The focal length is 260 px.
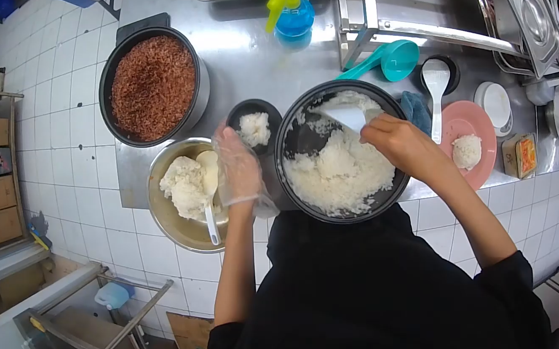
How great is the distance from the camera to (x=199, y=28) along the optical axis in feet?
1.644

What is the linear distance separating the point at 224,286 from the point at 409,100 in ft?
1.545

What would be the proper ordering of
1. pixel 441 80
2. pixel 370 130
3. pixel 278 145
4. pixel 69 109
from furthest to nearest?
pixel 69 109 → pixel 441 80 → pixel 278 145 → pixel 370 130

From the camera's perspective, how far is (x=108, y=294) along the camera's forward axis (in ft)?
4.522

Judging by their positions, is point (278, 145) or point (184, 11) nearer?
point (278, 145)

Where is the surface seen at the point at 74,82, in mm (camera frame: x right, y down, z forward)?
(-1535, -639, 1382)

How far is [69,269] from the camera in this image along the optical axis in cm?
173.0

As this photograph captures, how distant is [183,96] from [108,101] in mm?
183

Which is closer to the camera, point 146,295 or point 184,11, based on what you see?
point 184,11

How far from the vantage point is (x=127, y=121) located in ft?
1.517

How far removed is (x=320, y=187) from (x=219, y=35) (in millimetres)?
396

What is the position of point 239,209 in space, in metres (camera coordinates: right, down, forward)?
(-0.056, 0.050, 0.360)

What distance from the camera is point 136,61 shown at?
0.423 meters

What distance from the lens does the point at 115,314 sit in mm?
1571

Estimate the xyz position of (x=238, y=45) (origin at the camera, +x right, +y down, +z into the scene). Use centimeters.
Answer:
(-8.8, -27.9, 50.8)

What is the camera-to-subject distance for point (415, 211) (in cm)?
127.3

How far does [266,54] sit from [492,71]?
2.147 ft

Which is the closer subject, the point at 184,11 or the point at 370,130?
the point at 370,130

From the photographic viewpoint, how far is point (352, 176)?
50.3cm

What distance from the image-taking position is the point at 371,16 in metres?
0.268

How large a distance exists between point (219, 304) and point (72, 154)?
1862mm

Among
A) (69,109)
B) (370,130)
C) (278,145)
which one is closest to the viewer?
(370,130)

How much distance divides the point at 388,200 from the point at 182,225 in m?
0.416
